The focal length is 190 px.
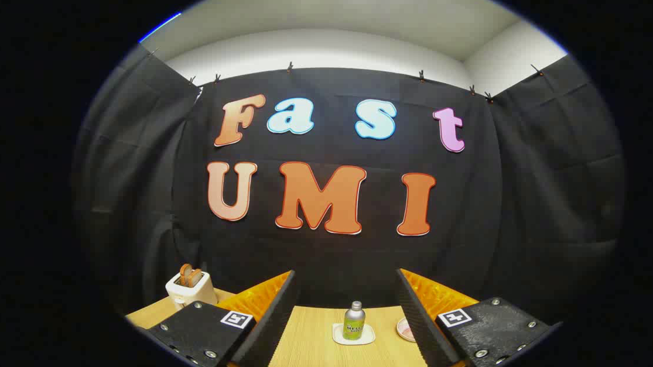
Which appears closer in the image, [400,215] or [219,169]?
[400,215]

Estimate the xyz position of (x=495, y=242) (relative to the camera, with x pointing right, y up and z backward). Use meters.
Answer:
(0.846, -0.339, -0.647)

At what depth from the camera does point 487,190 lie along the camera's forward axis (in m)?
0.70

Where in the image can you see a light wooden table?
[319,350]

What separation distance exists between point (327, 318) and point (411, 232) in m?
0.53

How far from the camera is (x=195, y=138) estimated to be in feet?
2.79

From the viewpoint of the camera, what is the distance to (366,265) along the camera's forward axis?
2.369 feet

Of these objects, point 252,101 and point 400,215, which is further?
point 252,101

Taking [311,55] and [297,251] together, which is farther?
[311,55]

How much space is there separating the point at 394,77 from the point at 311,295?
1.29 m

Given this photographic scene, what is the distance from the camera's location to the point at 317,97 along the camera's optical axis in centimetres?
82.8

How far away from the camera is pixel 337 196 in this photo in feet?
2.52

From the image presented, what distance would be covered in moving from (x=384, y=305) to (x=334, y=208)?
570 mm

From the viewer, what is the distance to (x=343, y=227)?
75.3cm

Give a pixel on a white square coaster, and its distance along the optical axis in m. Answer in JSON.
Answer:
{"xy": [339, 334], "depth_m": 0.428}

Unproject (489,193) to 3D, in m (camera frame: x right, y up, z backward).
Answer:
(0.793, -0.045, -0.692)

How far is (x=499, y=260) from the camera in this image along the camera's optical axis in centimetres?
58.4

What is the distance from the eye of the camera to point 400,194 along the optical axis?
29.51 inches

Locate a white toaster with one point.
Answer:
(186, 292)

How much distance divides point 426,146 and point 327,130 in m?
0.45

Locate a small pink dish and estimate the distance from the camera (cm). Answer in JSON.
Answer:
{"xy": [405, 329], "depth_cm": 40.5}
